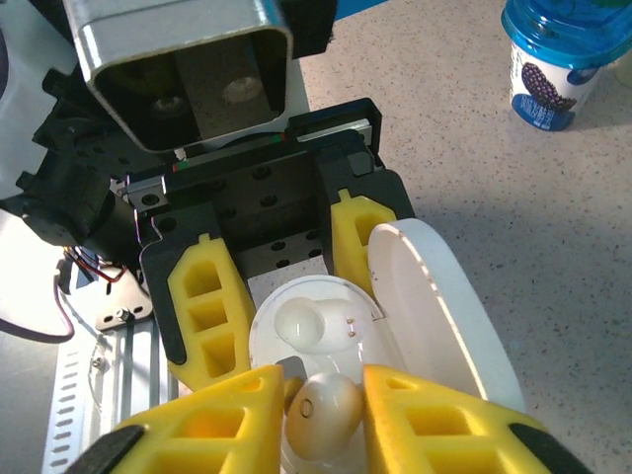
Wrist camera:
**Now determine: the earbud at x=321, y=409 or pixel x=27, y=381, which is farther from the camera? Tell me briefly.**
Pixel x=27, y=381 is further away.

**How far into the scene is pixel x=557, y=87, counting from the camera? Tell me briefly.**
It's about 30.6 cm away.

**Is the distance from the camera to pixel x=396, y=66 smaller than the distance from the camera to pixel x=305, y=443? Write 1 for yes and 0 for no.**
0

**Pixel x=387, y=317 or pixel x=610, y=397: which one is farther away from the camera? Tell me briefly.**
That's pixel x=610, y=397.

